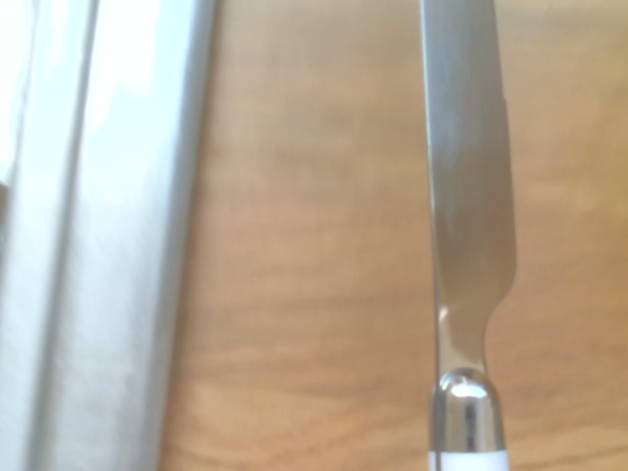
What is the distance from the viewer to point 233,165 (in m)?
0.194

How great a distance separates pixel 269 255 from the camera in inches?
7.52

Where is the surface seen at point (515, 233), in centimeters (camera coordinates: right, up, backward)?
(4.8, 0.0, -19.2)

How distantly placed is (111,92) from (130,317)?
5.3 cm

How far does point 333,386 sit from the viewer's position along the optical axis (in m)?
0.188

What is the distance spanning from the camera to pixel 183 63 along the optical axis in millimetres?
190

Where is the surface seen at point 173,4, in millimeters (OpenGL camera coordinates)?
(-33, 54, -191)

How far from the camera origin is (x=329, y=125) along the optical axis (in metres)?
0.196

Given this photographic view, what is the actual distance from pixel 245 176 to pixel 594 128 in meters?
0.085

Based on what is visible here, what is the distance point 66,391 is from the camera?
0.575 feet

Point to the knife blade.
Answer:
(468, 171)

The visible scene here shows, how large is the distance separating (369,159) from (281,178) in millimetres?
22

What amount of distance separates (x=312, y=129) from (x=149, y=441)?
8.3 centimetres

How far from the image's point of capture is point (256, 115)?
0.196 meters

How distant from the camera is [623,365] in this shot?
18.9 cm
